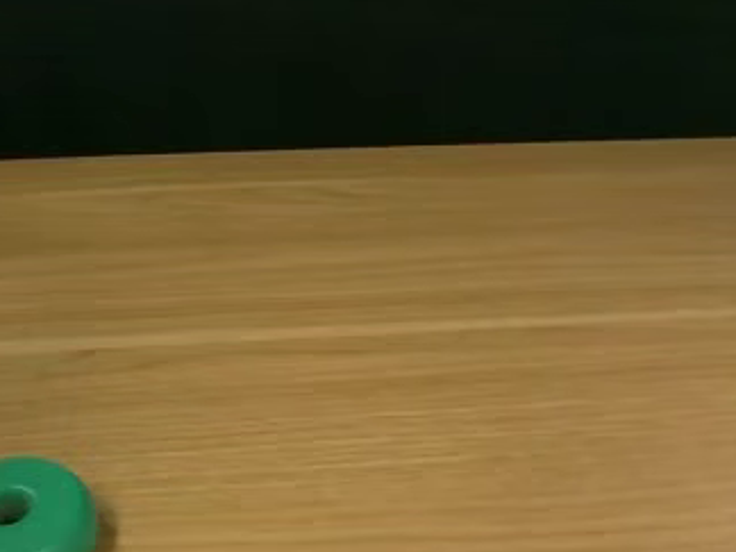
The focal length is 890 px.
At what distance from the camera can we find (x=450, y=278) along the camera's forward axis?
47.9 centimetres

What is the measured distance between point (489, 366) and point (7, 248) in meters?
0.269

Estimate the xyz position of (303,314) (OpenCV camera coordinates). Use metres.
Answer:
(-0.033, 0.019, 0.438)

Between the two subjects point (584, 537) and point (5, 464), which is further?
point (584, 537)

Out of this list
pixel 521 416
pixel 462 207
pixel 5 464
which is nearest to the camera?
pixel 5 464

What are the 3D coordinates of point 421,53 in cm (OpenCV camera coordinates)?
(3.8, -16.7, 69.2)

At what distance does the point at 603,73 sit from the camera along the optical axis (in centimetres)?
72.1

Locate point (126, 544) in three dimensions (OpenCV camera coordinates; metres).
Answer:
(-0.085, 0.094, 0.297)

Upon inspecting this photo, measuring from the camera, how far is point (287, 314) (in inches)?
17.21

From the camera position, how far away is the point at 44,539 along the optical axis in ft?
0.887

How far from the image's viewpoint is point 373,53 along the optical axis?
0.687 m

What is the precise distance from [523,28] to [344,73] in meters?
0.136

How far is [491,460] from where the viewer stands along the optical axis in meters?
0.354

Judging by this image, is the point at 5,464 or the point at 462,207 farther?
the point at 462,207

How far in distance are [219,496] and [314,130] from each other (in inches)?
17.01

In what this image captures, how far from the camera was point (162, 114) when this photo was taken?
0.683 meters

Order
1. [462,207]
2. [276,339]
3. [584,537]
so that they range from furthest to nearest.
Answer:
1. [462,207]
2. [276,339]
3. [584,537]

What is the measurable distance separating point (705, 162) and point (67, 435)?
478mm

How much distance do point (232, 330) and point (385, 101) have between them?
0.335m

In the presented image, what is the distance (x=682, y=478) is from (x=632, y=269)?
0.169 metres

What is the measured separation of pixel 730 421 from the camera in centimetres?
39.1

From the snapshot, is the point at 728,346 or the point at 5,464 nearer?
the point at 5,464

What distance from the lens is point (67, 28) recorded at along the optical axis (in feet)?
2.111
